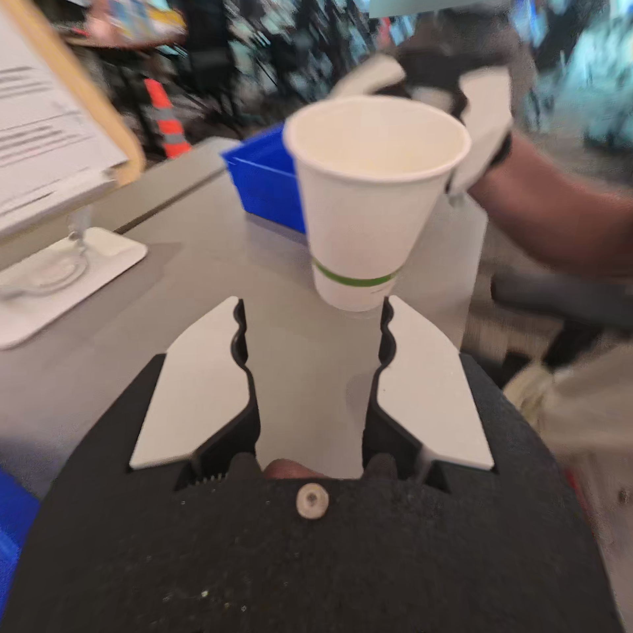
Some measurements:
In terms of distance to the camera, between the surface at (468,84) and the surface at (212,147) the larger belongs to the surface at (212,147).
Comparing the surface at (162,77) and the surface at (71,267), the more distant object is the surface at (162,77).
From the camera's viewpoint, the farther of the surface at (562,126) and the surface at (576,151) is the surface at (562,126).
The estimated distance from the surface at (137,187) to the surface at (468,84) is 67.1 centimeters.
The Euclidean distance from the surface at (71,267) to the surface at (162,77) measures 462.7 centimeters.
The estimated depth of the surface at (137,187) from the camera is 59.2 centimeters.
